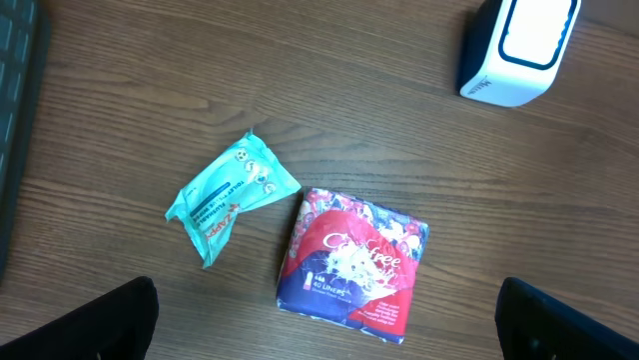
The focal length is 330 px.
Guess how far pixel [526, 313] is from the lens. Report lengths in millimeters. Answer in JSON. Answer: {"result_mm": 79}
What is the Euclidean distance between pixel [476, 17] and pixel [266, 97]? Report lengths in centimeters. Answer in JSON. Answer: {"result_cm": 27.8}
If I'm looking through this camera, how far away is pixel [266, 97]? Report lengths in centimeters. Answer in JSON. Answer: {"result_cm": 36.7}
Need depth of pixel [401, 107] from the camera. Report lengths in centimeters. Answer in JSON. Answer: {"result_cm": 39.4}
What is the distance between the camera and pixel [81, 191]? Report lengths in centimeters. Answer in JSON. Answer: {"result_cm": 32.6}
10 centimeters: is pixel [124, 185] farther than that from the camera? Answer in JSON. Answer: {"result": true}
